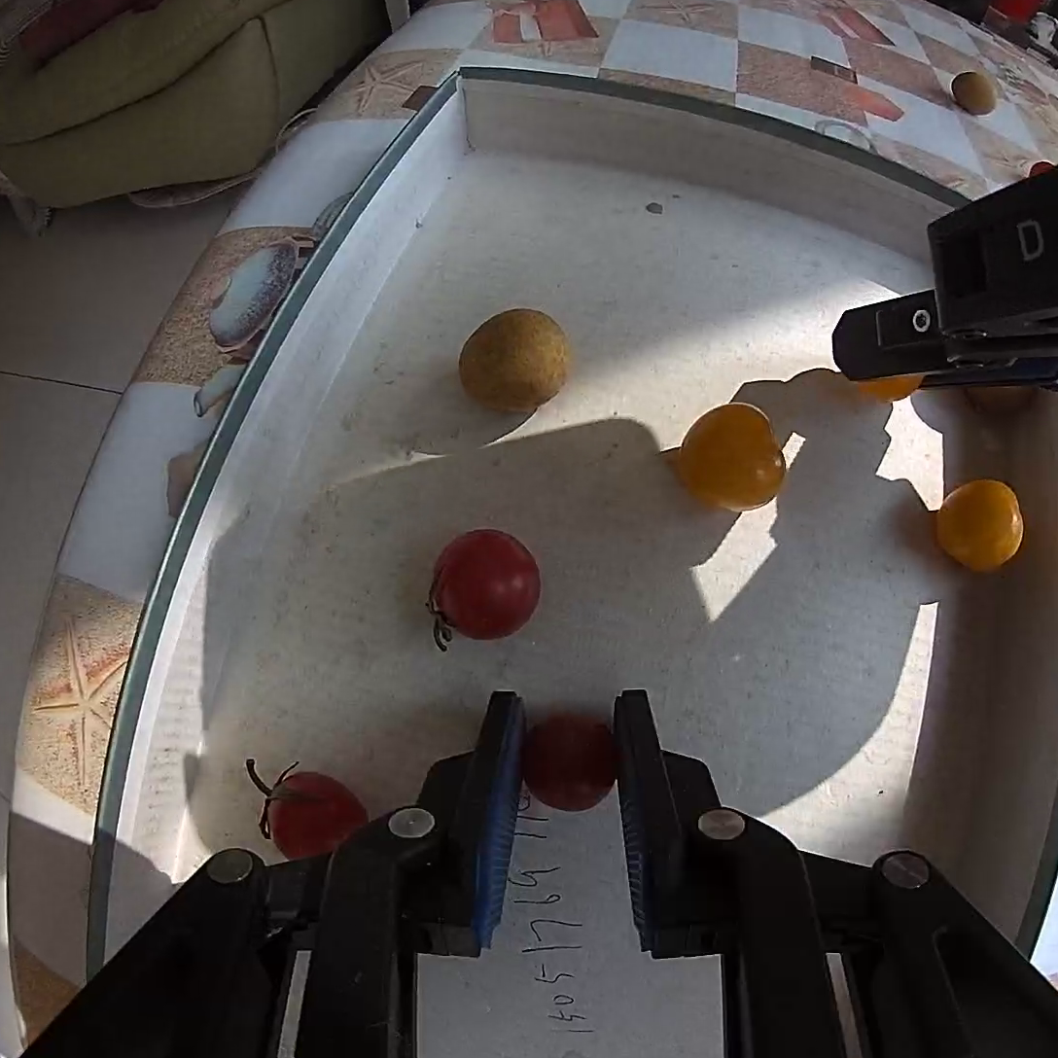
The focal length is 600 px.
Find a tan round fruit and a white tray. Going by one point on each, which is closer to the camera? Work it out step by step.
Tan round fruit: at (515, 360), depth ~ 13.0 cm
White tray: at (663, 213), depth ~ 17.2 cm
Compare the depths: 13.0 < 17.2
Answer: tan round fruit
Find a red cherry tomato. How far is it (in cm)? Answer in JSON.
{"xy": [567, 760], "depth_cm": 11.0}
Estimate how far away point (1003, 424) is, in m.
0.152
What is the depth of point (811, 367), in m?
0.156
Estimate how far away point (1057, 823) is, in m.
0.094
